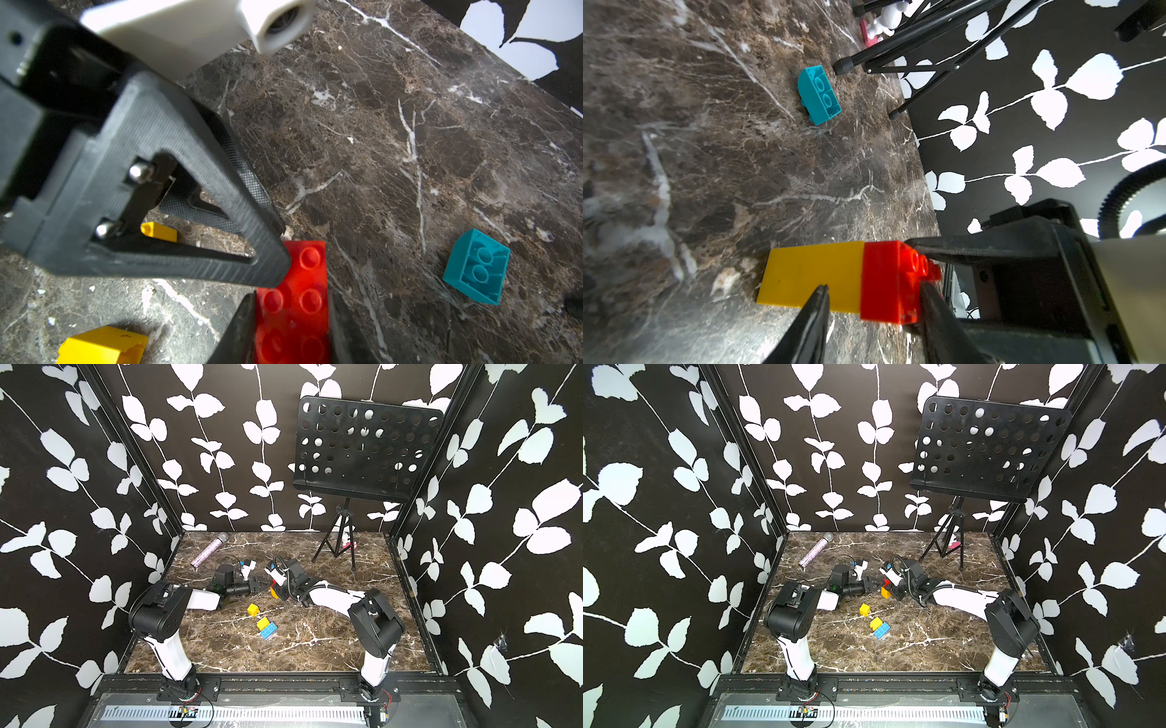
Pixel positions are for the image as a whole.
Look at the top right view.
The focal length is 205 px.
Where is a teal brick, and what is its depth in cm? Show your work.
Pixel: (819, 95)
Edges: (801, 101), (832, 87)
Apparent size = sqrt((832 - 801)^2 + (101 - 87)^2) = 34 px
Physical size ≈ 3.7 cm
Depth = focal length * physical size / apparent size = 205 * 3.7 / 34 = 22.3 cm
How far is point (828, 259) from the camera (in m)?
0.111
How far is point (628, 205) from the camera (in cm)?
9.1
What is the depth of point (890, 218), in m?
0.347
